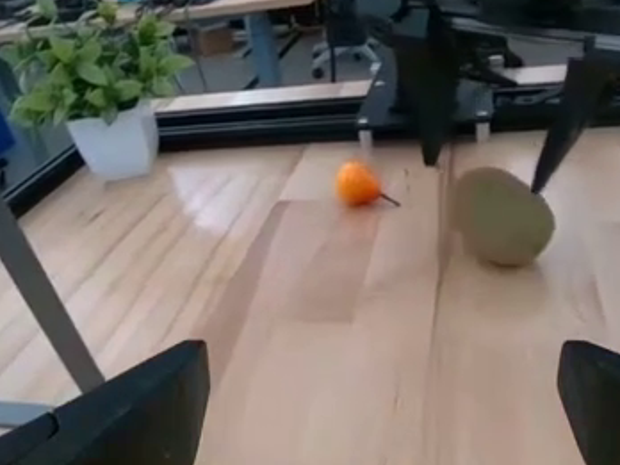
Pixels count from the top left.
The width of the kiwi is 6.5cm.
